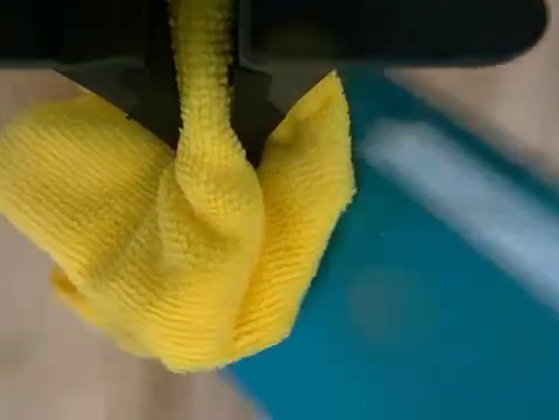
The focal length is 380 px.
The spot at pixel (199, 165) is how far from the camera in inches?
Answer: ~3.4 in
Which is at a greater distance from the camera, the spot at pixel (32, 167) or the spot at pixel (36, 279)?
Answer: the spot at pixel (36, 279)
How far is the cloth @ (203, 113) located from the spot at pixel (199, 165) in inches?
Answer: ~0.5 in
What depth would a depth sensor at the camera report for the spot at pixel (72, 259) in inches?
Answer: ~3.9 in
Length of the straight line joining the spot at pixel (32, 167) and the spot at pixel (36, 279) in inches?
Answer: ~2.9 in
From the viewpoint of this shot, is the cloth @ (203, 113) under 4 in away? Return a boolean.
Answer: true
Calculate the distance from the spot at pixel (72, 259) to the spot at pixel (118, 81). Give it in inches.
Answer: ~2.3 in
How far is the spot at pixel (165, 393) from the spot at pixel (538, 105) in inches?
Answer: ~10.4 in
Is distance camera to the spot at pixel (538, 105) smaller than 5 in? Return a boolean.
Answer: false
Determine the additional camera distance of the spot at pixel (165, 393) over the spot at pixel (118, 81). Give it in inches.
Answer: ~5.4 in
